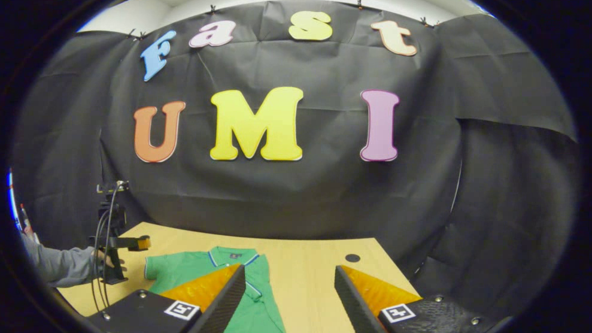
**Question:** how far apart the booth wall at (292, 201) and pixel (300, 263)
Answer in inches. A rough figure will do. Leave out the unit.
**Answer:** 10

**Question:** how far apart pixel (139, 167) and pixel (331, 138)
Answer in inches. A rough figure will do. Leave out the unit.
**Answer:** 34

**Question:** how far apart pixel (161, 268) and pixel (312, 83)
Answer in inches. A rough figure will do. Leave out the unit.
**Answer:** 36

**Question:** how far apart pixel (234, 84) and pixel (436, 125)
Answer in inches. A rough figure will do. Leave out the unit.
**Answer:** 35

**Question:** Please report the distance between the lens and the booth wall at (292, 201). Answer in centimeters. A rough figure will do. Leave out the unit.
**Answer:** 69

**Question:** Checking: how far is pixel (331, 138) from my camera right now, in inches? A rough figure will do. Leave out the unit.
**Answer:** 27

